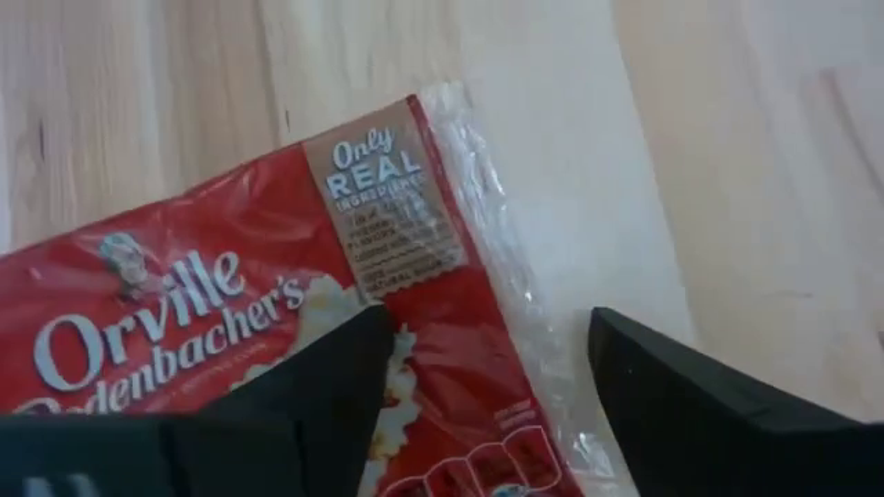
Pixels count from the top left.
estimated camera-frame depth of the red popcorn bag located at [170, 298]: 10.1 cm
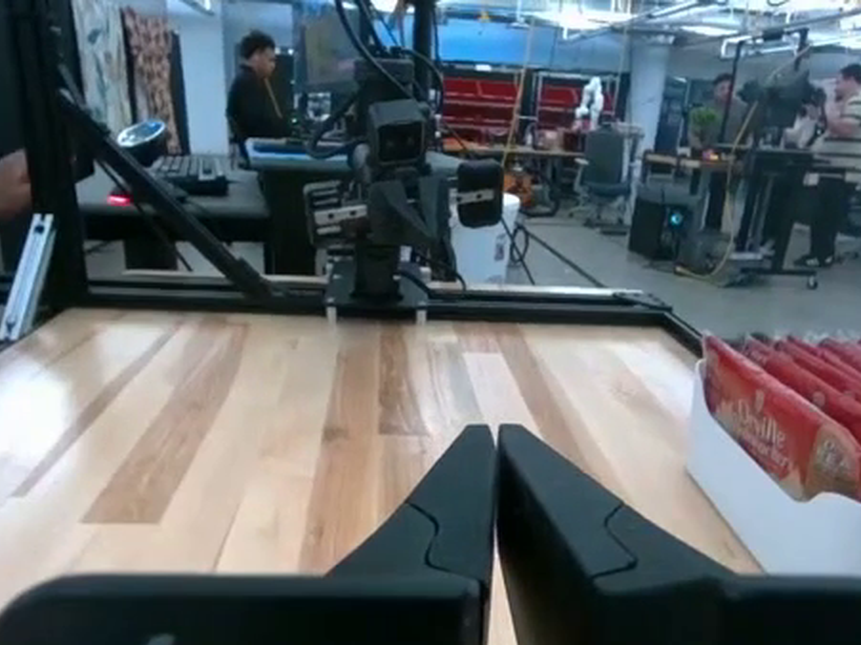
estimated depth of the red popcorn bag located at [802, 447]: 33.5 cm
